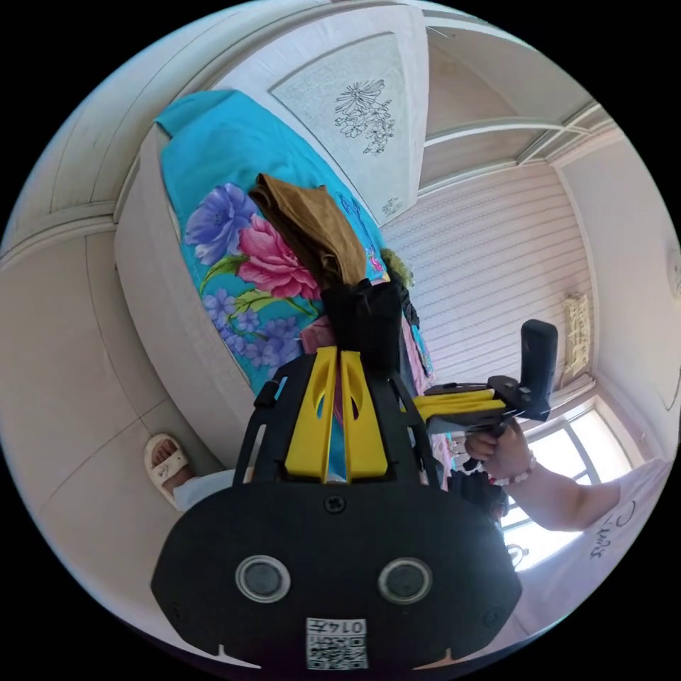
I'm checking: point <394, 188> further than 200 cm from the camera? (Y/N)

N

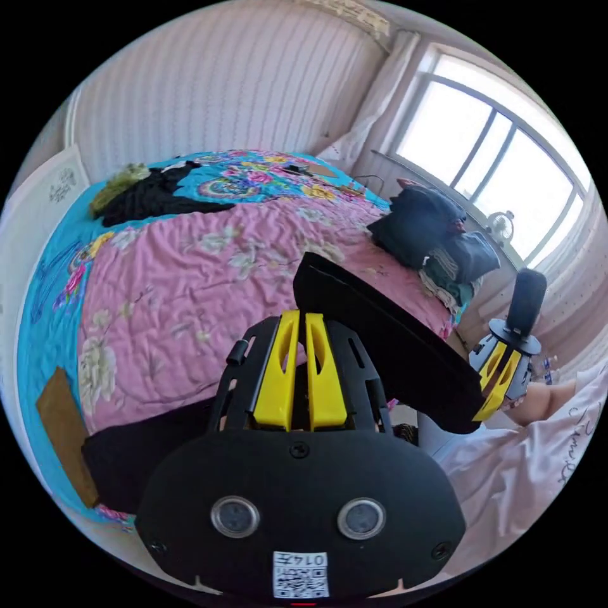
I'm checking: point <415, 304> further than 30 cm from the camera? (Y/N)

Y

